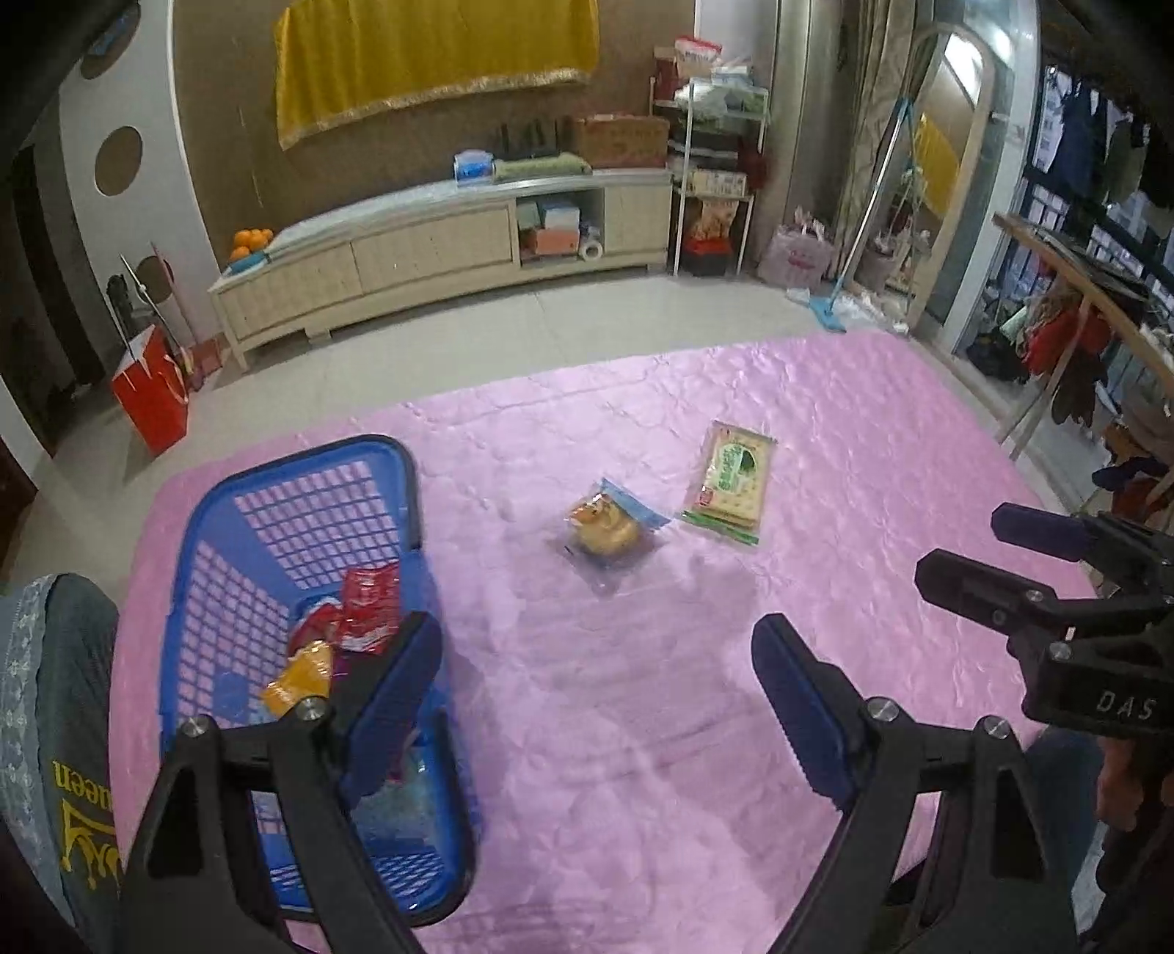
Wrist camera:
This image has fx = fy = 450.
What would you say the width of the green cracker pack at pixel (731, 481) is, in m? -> 0.062 meters
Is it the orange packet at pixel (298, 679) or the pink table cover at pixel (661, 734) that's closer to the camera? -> The orange packet
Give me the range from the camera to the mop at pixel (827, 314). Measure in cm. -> 148.5 centimeters
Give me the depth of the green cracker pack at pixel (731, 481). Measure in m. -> 0.386 meters
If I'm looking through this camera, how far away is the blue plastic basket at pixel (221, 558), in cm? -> 23.8 centimeters
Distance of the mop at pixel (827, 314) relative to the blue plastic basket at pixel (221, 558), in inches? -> 73.5 inches
